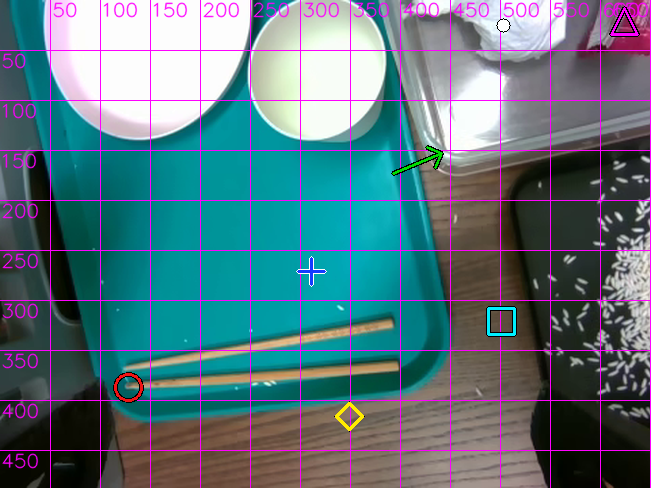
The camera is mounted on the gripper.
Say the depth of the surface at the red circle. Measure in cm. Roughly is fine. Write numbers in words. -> Thirty-nine centimetres
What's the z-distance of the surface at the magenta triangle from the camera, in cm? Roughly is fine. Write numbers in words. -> Twenty-three centimetres
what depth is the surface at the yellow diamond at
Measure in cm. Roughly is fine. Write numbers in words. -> Thirty-four centimetres
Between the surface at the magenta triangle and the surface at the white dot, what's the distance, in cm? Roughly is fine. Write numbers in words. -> Six centimetres
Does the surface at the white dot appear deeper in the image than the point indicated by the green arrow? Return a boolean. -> False
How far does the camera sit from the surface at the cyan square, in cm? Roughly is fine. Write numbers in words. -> Thirty-one centimetres
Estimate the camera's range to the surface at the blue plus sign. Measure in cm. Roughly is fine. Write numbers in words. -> Thirty-four centimetres
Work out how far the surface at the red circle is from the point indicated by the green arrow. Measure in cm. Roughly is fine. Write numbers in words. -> Thirty-three centimetres
